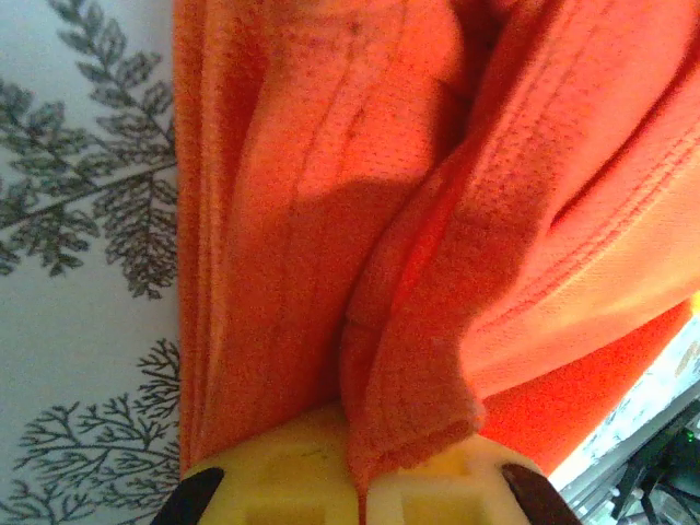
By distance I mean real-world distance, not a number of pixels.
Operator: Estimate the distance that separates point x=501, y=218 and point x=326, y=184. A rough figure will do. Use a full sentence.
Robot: The actual distance between point x=501, y=218 and point x=326, y=184 is close to 1 inch.
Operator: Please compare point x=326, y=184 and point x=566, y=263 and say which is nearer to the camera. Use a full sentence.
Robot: Out of point x=326, y=184 and point x=566, y=263, closest to the camera is point x=326, y=184.
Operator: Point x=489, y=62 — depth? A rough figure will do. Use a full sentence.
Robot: The estimated depth of point x=489, y=62 from the camera is 3 inches.
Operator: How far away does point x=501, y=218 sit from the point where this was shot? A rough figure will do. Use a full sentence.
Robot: From the lens, point x=501, y=218 is about 3 inches away.
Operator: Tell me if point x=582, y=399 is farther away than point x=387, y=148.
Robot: Yes.
